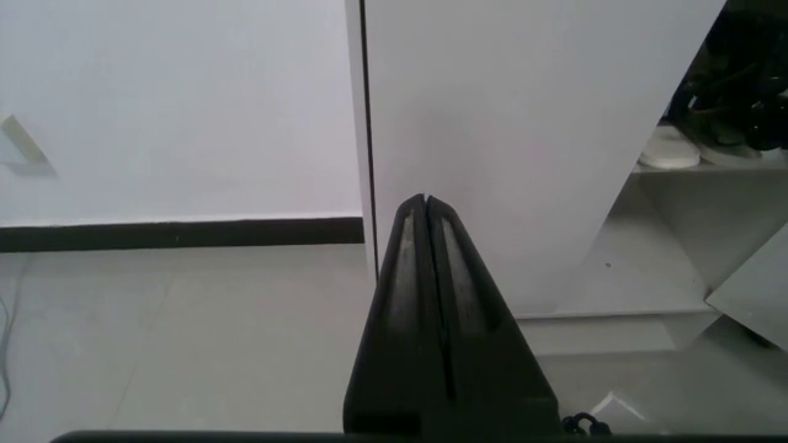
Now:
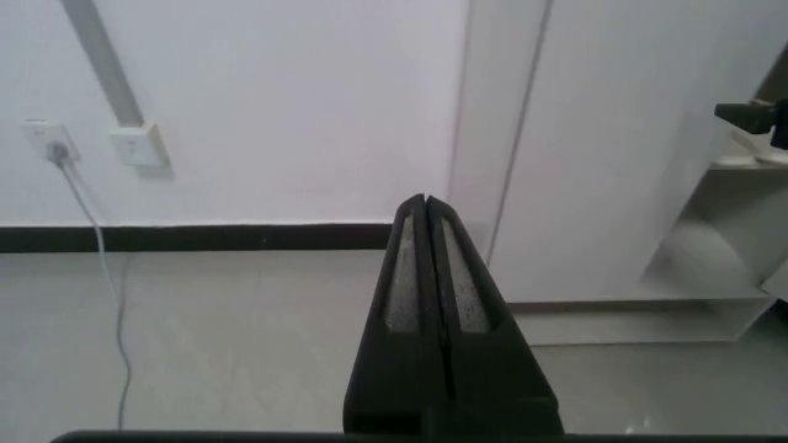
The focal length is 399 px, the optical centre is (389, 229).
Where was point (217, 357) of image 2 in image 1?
[106, 372]
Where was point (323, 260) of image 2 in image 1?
[235, 260]
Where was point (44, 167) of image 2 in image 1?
out of view
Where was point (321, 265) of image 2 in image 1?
[233, 265]
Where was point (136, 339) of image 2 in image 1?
[22, 351]
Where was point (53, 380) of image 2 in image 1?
out of view
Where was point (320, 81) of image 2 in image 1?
[189, 64]
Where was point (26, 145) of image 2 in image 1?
out of view
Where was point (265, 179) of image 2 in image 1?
[155, 174]
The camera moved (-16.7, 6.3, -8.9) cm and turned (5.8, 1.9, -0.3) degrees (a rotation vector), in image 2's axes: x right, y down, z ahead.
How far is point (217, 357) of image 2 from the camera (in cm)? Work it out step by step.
Same point in image 1: (106, 372)
Lens distortion: small
Without the rotation = (106, 372) rotated by (-5.8, -1.9, 0.3) degrees = (72, 422)
Parallax in x = 72 − 217 = -145 px
Pixels from centre = 72 − 389 = -317 px
Depth = (focal length × move right − pixels from centre × move ahead) ÷ parallax = (399 × (-16.7) − (-317) × (-8.9)) ÷ (-145) = (-6663.3 − 2821.3) ÷ (-145) = -9484.6 ÷ (-145) = 65.4 cm
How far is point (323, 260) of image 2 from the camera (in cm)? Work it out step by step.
Same point in image 1: (235, 260)
Lens distortion: small
Without the rotation = (235, 260) rotated by (-5.8, -1.9, 0.3) degrees = (217, 301)
Parallax in x = 217 − 323 = -106 px
Pixels from centre = 217 − 389 = -172 px
Depth = (focal length × move right − pixels from centre × move ahead) ÷ parallax = (399 × (-16.7) − (-172) × (-8.9)) ÷ (-106) = (-6663.3 − 1530.8) ÷ (-106) = -8194.1 ÷ (-106) = 77.3 cm
